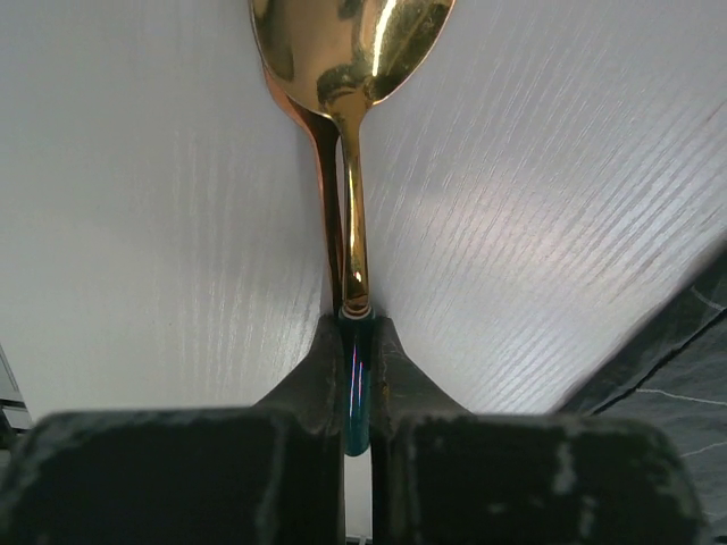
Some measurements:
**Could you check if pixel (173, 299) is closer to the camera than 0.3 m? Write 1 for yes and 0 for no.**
1

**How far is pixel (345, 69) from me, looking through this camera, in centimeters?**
8.8 cm.

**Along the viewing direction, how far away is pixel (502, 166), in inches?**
4.4 in.

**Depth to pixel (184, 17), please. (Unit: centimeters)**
8.9 cm.

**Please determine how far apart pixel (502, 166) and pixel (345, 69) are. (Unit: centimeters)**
4.7 cm.

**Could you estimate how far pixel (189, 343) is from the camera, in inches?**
6.3 in.

